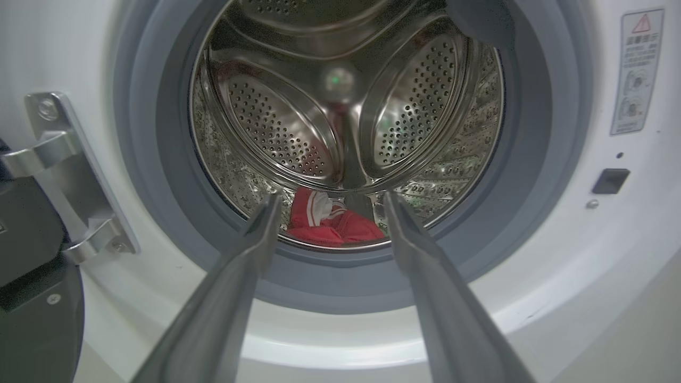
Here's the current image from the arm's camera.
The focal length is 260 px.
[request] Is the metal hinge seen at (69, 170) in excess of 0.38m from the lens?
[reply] No.
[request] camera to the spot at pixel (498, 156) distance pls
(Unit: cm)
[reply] 25.0cm.
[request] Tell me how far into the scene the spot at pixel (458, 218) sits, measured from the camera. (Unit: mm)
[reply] 288mm.
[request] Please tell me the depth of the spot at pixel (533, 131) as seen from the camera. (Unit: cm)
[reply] 19.7cm.
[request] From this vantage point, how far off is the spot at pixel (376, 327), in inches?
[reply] 12.0in.
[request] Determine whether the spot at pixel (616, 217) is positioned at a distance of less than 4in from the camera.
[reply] No.
